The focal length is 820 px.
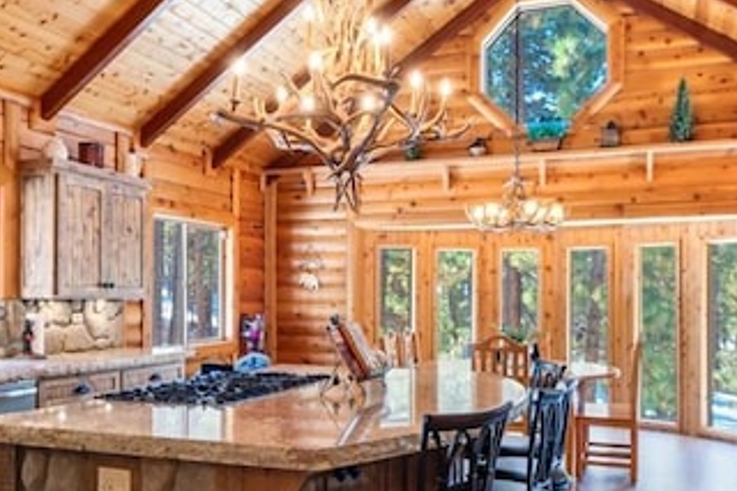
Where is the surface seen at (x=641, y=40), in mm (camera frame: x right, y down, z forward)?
(2448, -1837, 7798)

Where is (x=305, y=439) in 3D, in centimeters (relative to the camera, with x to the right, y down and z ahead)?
(-19, 57, 237)

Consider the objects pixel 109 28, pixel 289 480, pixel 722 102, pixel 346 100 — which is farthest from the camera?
pixel 722 102

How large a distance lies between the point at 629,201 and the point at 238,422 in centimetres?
596

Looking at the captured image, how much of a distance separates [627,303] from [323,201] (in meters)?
3.31

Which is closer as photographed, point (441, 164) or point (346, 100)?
point (346, 100)

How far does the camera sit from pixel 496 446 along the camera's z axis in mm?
2634

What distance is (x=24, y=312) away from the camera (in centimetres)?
551

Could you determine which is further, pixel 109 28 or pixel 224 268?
pixel 224 268

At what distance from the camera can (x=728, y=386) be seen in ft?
26.3

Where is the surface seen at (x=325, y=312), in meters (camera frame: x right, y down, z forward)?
(-0.48, 0.74, 8.91)

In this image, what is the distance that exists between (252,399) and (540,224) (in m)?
4.07

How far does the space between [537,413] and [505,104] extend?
18.3 ft

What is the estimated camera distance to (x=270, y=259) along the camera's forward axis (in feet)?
29.4

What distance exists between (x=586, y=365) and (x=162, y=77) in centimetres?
413

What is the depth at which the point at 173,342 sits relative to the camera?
7502mm

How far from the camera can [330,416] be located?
277cm

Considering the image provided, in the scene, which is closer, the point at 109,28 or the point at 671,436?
the point at 109,28

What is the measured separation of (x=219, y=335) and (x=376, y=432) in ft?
19.7

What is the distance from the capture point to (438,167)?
8362 mm

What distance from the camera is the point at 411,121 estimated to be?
3.56m

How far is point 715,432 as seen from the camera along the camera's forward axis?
8.03 meters

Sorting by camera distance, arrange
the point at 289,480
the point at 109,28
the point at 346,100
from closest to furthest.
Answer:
the point at 289,480 → the point at 346,100 → the point at 109,28
